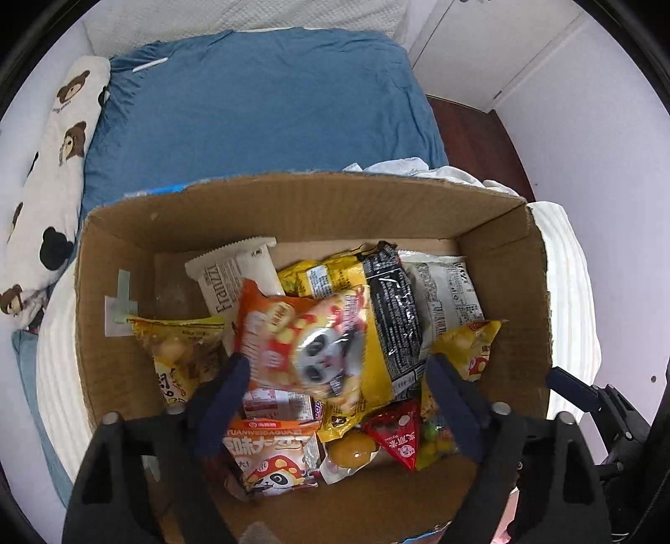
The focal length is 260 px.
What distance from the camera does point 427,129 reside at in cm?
70.1

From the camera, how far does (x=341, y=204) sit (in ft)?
0.541

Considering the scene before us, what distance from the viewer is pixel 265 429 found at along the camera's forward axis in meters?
0.154

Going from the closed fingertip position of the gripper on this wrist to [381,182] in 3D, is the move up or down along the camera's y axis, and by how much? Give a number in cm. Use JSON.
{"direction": "up", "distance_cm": 9.3}

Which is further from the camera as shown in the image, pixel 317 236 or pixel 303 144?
pixel 303 144

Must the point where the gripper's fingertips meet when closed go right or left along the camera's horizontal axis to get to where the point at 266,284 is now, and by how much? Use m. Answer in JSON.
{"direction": "left", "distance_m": 0.054}

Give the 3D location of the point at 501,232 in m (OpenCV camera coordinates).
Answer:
(0.150, -0.046, 0.198)

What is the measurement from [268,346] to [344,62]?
40.58 inches

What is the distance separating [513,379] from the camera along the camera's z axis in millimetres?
190

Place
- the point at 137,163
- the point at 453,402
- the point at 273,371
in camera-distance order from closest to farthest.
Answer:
the point at 453,402, the point at 273,371, the point at 137,163

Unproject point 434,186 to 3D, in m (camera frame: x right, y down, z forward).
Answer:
(0.062, -0.061, 0.147)

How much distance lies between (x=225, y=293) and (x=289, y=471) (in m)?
0.155

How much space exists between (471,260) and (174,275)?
0.964 feet

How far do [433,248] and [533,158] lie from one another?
1908 mm

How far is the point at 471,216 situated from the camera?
0.195 meters

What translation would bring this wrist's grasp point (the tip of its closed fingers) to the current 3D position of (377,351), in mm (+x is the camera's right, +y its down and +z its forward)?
(32, 19, 66)

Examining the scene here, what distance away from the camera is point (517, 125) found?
132.4 centimetres

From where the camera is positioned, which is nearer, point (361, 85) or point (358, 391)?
point (358, 391)

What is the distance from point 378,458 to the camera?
0.221 metres

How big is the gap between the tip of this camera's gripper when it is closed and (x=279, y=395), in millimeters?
85

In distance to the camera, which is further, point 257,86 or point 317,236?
point 257,86

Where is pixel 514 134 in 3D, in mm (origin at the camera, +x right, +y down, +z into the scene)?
(1366, -1144, 1395)

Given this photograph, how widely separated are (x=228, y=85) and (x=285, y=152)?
383 millimetres

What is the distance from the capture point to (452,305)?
21.4cm

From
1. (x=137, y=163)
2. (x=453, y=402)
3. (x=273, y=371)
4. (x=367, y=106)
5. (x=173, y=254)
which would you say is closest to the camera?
(x=453, y=402)

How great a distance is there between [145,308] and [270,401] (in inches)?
5.47

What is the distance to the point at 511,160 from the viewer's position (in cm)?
144.9
